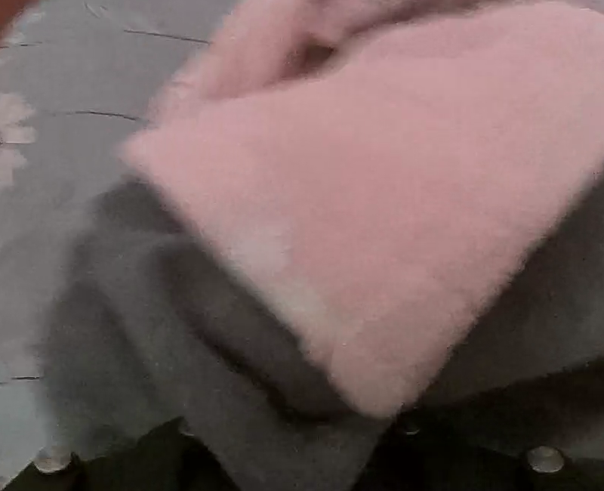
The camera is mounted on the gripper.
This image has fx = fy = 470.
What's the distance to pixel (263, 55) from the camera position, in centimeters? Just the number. 29.1
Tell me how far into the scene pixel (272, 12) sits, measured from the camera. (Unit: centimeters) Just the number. 28.4
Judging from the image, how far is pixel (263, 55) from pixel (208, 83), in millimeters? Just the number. 51
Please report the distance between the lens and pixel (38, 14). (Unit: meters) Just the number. 0.683
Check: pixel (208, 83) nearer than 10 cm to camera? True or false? false
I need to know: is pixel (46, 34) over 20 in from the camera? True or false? true
